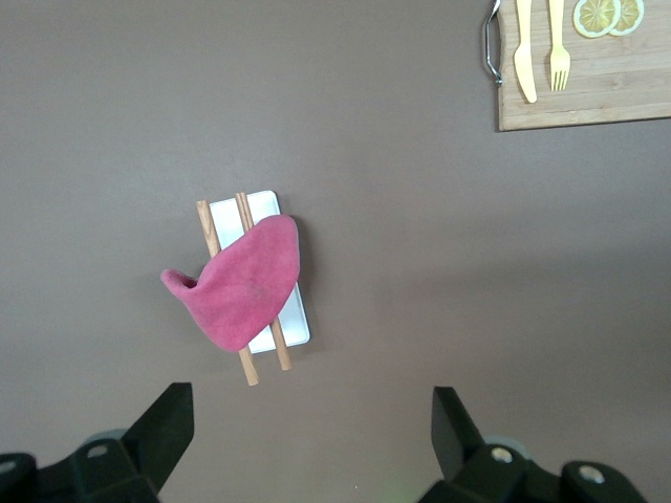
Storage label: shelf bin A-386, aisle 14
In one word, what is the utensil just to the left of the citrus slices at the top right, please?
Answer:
Fork
please estimate depth for the wooden cutting board at (588, 100)
[cm] Just the number.
Answer:
56.5
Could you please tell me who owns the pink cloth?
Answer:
I can't tell from the photo.
The wooden cutting board at (588, 100) to the magenta cloth at (247, 286), how far? [cm] Just the number.
Answer:
53.2
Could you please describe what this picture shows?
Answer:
A robot gripper is above a grey surface with a pink cloth and two wooden sticks on a white rectangular object, and a wooden board with cutlery and citrus slices at the top right.
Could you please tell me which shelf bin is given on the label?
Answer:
The shelf bin is A-386.
